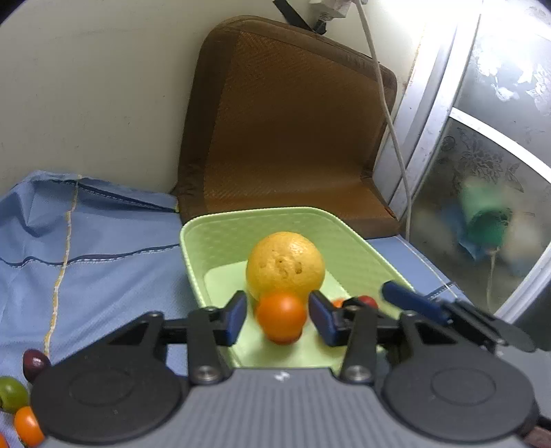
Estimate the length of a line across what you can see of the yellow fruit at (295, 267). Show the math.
Actual size: about 6.4 cm
Edges: (247, 264), (324, 269)
Size in pixels = sqrt((324 - 247)^2 + (269 - 264)^2) = 77 px
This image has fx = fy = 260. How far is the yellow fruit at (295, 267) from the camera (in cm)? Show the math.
Depth = focal length * actual size / size in pixels = 260 * 6.4 / 77 = 21.6 cm
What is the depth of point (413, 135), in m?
0.463
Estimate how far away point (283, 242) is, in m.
0.207
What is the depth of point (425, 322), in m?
0.083
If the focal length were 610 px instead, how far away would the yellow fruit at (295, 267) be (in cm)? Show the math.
Depth = focal length * actual size / size in pixels = 610 * 6.4 / 77 = 50.7 cm
